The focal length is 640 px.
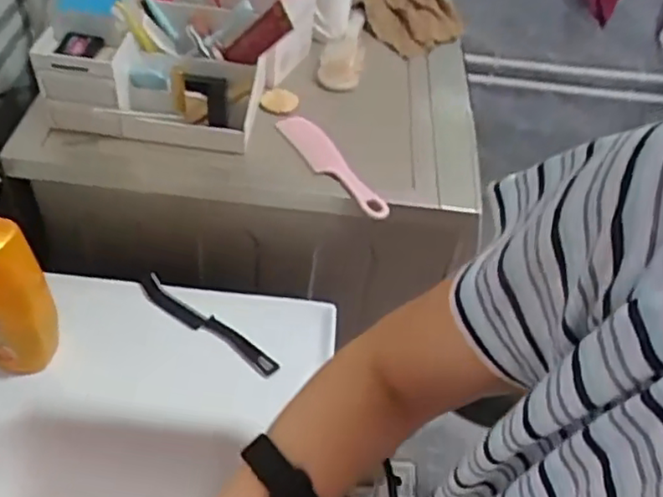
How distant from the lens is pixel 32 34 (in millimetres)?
955

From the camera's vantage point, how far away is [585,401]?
0.870ft

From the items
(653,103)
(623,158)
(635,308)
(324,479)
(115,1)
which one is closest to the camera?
(635,308)

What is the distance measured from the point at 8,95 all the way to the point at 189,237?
0.33m

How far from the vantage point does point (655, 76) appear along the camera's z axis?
213.6cm

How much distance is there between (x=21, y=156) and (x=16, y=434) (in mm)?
322

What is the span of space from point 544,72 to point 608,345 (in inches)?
78.08

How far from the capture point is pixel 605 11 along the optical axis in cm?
197.7

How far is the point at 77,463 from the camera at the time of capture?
2.298 ft

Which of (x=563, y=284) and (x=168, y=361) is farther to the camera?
(x=168, y=361)

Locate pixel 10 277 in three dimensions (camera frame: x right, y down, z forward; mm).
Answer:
(-317, 29, 614)

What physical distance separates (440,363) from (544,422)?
12.8 cm

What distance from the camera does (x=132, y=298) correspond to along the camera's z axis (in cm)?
78.1

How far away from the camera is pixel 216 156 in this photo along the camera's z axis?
31.41 inches

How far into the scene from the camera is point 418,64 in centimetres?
97.0

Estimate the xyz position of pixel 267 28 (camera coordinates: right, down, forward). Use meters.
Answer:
(-0.075, -0.255, 0.734)

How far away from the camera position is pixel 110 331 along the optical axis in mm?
747

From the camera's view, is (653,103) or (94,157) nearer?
(94,157)

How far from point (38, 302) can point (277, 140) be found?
34.9cm

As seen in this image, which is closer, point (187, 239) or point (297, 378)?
point (297, 378)

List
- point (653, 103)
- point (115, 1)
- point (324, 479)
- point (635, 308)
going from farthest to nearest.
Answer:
point (653, 103)
point (115, 1)
point (324, 479)
point (635, 308)

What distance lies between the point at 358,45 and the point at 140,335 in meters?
0.51

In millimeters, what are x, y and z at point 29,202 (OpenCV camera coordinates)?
(-388, -59, 800)
